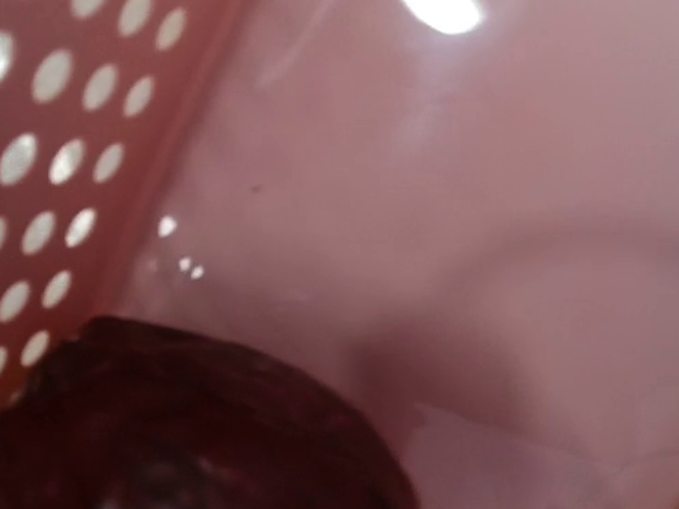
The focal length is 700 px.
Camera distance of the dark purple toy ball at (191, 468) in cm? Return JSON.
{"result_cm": 9.9}
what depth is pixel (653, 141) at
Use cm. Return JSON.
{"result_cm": 14.1}
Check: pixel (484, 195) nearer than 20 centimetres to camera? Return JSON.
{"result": true}
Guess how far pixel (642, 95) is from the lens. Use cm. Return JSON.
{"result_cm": 14.0}
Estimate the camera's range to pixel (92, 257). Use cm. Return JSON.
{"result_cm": 14.7}
